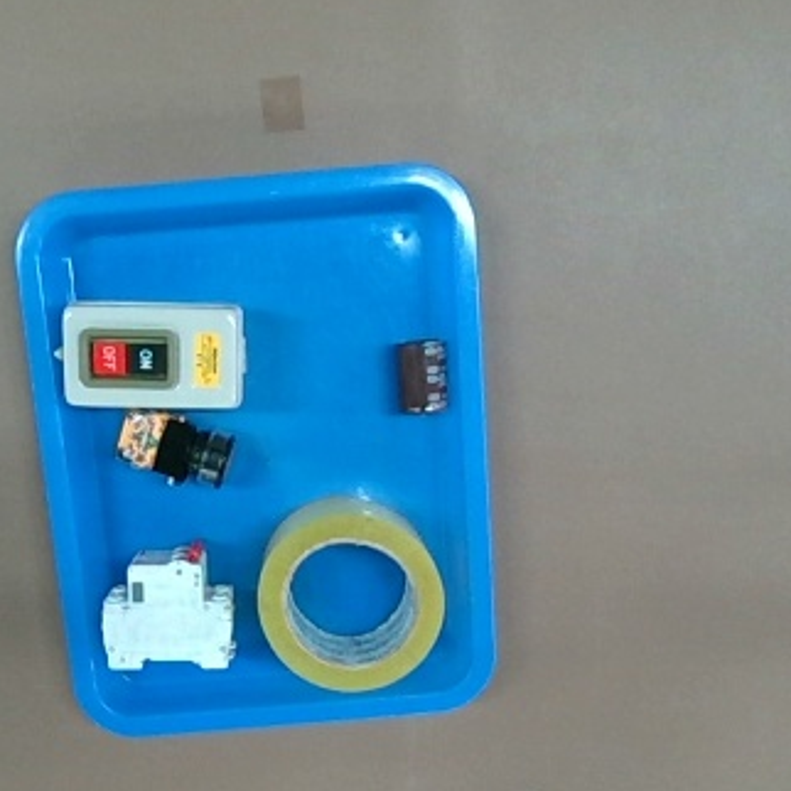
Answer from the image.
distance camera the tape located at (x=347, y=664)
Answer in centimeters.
58 centimeters.

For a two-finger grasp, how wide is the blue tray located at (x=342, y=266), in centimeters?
26 centimeters.

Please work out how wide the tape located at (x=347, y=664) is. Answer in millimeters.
109 millimeters.

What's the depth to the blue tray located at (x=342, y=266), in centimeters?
57 centimeters.

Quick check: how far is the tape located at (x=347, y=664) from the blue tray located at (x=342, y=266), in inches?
9 inches.

